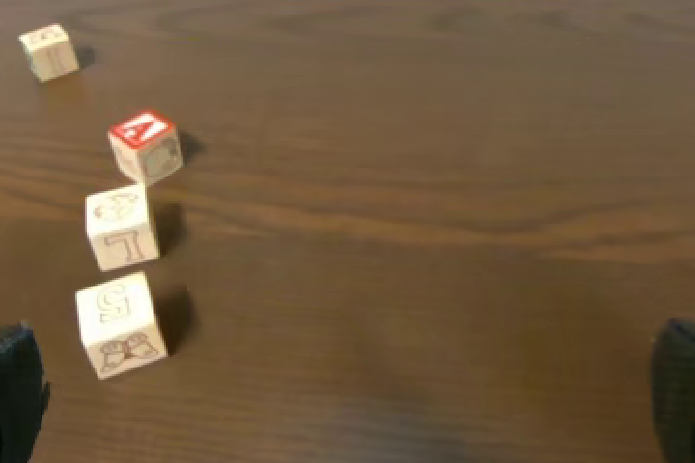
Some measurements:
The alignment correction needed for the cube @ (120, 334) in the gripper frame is 9.1 cm left and 11.1 cm down.
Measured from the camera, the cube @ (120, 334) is 26.1 cm away.
